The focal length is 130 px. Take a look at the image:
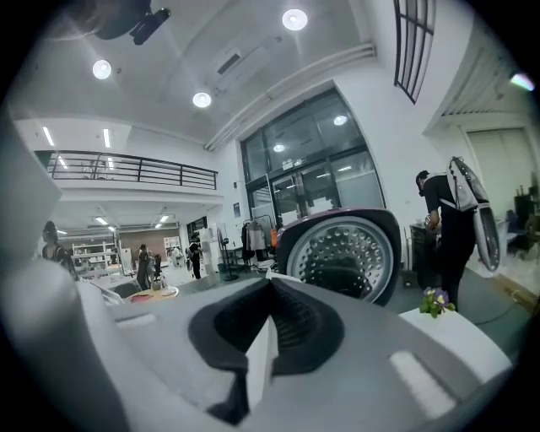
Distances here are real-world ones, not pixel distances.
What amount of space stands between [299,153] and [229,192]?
2.469 meters

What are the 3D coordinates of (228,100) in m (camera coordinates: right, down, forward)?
(-1.240, -3.304, 2.774)

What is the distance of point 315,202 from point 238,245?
2606 mm

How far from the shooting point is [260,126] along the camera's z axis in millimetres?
3569

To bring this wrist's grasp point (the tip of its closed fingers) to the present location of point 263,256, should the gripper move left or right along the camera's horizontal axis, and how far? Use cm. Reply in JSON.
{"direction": "left", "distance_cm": 24.5}

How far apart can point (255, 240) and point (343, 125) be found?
3616 millimetres

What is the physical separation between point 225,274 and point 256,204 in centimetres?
230.9

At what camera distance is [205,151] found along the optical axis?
4.220 meters

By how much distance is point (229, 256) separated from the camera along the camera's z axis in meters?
3.794

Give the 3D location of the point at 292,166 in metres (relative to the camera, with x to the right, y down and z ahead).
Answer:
(0.512, -1.239, 3.010)

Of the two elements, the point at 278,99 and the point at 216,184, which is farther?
the point at 216,184

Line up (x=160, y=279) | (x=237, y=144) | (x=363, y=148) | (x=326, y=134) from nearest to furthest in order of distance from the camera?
(x=160, y=279) → (x=363, y=148) → (x=326, y=134) → (x=237, y=144)

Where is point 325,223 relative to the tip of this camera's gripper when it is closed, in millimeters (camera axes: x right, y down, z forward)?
(107, -40, 120)

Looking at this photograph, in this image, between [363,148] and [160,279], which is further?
[363,148]

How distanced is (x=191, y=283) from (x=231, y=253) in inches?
56.60

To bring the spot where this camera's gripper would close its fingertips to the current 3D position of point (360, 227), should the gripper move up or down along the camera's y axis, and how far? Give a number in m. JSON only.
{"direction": "up", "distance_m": 0.032}

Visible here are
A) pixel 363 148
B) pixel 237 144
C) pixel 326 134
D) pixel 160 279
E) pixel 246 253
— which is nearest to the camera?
pixel 160 279

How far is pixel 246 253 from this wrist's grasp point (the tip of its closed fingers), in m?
3.492

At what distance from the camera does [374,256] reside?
0.211 m

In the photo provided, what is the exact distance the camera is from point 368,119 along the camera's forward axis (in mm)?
1774

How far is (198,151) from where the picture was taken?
398.1 centimetres

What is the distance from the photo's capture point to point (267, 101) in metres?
2.848

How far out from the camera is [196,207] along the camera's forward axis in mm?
4195

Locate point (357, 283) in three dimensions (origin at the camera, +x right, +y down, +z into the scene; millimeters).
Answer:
(182, 142, 222)

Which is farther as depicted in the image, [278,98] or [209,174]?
[209,174]

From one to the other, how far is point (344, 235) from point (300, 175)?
299.3 cm

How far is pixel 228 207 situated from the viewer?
4.127 m
